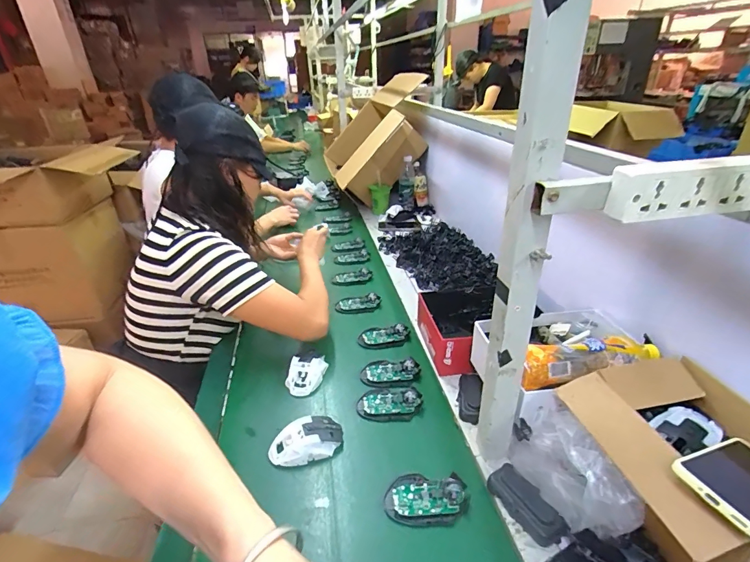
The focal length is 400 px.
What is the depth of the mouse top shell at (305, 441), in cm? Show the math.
Edge pixels: (267, 453), (342, 430)
Physical span ≈ 12.8 cm
Span in the image = √((342 - 267)² + (453 - 430)²) = 78 px
Depth = focal length · physical span / span in the image = 400 · 12.8 / 78 = 65.6 cm
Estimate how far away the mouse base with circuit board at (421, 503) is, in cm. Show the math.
Edge pixels: (383, 500), (469, 499)
Physical span ≈ 12.2 cm
Span in the image = √((469 - 383)² + (500 - 499)²) = 86 px
Depth = focal length · physical span / span in the image = 400 · 12.2 / 86 = 56.7 cm
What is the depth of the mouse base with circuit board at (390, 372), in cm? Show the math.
Edge pixels: (360, 375), (421, 369)
Physical span ≈ 12.2 cm
Span in the image = √((421 - 360)² + (375 - 369)²) = 61 px
Depth = focal length · physical span / span in the image = 400 · 12.2 / 61 = 80.0 cm
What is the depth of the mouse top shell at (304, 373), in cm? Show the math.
Edge pixels: (314, 349), (294, 396)
Physical span ≈ 10.3 cm
Span in the image = √((314 - 294)² + (396 - 349)²) = 51 px
Depth = focal length · physical span / span in the image = 400 · 10.3 / 51 = 80.8 cm
